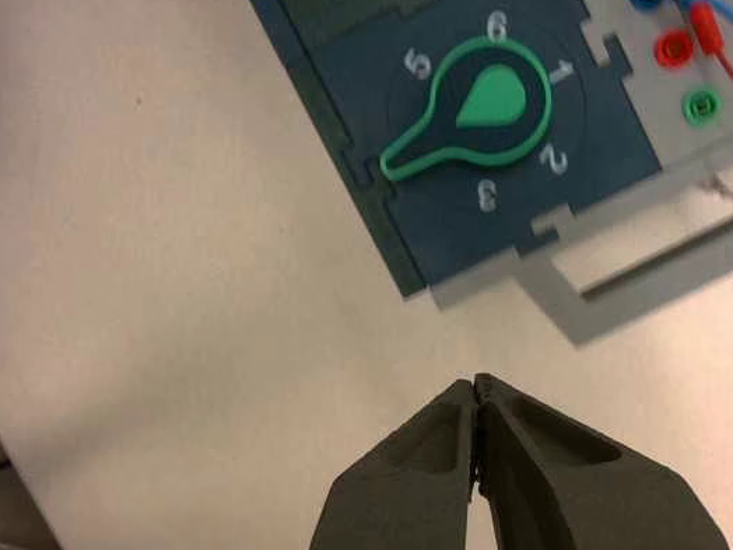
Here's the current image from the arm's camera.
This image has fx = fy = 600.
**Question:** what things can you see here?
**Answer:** a board with a numbered dial, a grey handle, round sockets, a plugged-in cable and gripper fingers

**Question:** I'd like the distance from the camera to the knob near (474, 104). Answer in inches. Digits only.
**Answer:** 7.9

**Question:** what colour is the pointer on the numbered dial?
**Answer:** green

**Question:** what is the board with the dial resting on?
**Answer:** a pale, flat surface

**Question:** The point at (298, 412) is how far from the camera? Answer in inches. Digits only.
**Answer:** 13.3

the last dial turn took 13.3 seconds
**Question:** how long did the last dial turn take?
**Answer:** it took 13.3 seconds.

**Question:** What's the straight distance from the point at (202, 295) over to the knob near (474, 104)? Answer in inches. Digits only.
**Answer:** 7.9

